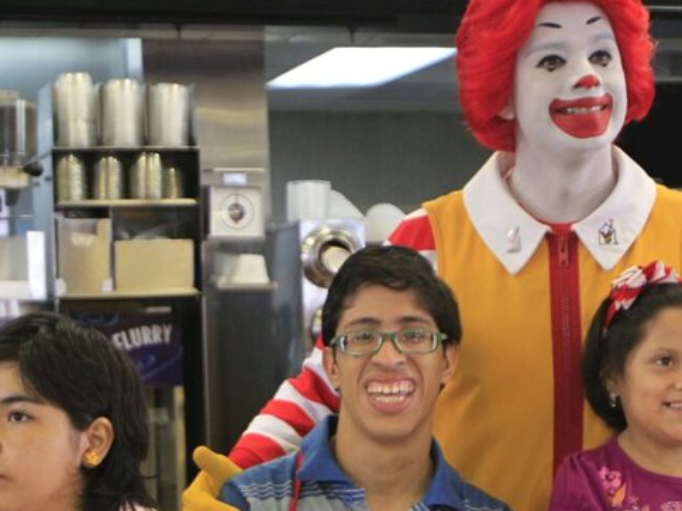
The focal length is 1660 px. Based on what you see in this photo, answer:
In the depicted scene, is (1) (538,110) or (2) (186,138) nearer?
(1) (538,110)

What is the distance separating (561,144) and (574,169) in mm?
46

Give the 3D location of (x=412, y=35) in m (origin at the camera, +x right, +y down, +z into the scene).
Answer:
(0.19, -0.60, 4.51)

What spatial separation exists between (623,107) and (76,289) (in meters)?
2.12

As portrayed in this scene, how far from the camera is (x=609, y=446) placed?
2.18 m

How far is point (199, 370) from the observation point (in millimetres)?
4494

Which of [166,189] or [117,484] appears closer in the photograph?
[117,484]

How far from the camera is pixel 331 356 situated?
2.15 m

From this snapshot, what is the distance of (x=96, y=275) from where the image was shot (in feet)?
14.1

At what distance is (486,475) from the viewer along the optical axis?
2.36 metres

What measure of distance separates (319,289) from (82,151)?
2.39 feet

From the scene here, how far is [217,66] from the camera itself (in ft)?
14.8

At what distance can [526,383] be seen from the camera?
2.35m

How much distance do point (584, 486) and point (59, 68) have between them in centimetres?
358

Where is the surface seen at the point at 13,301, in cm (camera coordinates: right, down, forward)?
(-82, 12, 417)

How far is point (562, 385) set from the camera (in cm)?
234

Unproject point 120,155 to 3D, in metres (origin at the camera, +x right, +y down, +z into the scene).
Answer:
(-0.59, -0.27, 4.42)

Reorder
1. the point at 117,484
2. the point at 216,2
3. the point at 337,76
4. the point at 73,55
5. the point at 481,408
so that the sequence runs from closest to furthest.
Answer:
the point at 117,484 → the point at 481,408 → the point at 216,2 → the point at 73,55 → the point at 337,76

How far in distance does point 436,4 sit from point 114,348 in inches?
95.1

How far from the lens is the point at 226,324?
177 inches

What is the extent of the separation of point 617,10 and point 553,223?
34cm

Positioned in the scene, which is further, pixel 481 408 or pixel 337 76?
pixel 337 76

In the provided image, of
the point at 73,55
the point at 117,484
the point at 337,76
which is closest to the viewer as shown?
the point at 117,484
